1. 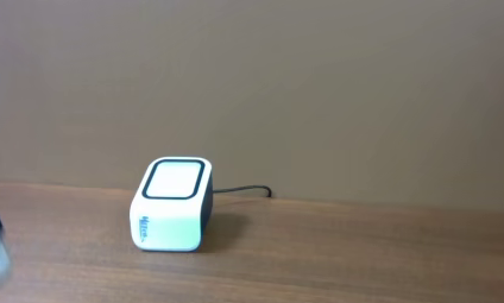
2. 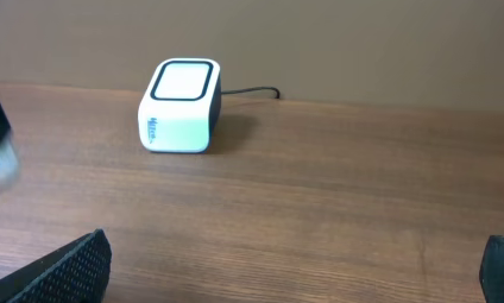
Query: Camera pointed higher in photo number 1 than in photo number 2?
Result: yes
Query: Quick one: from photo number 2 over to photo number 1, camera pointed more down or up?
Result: up
